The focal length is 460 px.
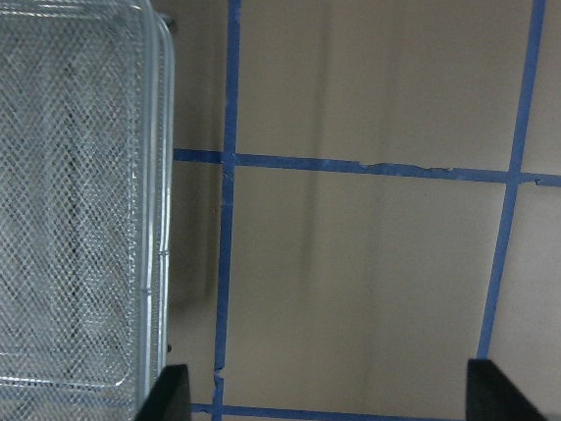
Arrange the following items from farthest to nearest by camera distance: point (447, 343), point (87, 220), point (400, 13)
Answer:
point (447, 343)
point (87, 220)
point (400, 13)

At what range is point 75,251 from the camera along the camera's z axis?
0.383m

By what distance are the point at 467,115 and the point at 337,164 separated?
0.112 meters

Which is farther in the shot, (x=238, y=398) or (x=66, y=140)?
(x=238, y=398)

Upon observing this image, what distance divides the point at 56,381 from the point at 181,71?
288 mm

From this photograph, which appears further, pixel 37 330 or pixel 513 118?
pixel 37 330

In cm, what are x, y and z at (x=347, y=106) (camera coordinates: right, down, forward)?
(5.5, -8.4, 36.9)

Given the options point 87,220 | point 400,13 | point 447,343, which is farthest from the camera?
point 447,343

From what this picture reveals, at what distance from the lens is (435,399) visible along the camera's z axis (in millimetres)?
425

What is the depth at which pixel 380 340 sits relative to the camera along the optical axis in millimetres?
413

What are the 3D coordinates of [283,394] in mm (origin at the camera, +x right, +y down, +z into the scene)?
(3, 173, 428)

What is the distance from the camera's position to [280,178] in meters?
0.383

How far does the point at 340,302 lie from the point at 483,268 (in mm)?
128

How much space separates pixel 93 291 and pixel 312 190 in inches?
8.04

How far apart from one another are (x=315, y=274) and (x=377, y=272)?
2.13 inches

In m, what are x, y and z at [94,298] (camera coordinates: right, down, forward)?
(-0.158, 0.075, 0.392)

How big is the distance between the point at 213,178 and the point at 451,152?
199mm

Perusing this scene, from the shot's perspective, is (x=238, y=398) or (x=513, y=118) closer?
(x=513, y=118)

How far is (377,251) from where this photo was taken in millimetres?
395

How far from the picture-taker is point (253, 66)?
1.195ft

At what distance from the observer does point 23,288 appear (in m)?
0.390

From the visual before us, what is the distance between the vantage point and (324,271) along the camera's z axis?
1.313 ft

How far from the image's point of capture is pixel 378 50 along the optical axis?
358mm
